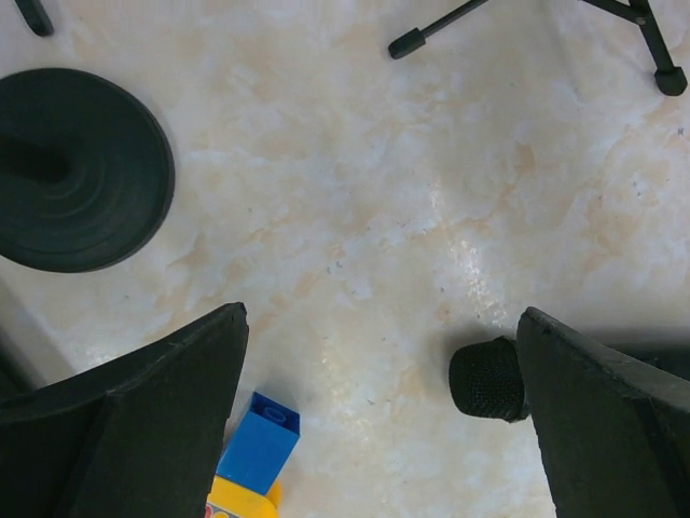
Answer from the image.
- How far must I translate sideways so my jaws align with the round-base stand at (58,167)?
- 16.1 centimetres left
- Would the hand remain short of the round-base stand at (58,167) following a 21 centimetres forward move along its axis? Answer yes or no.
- no
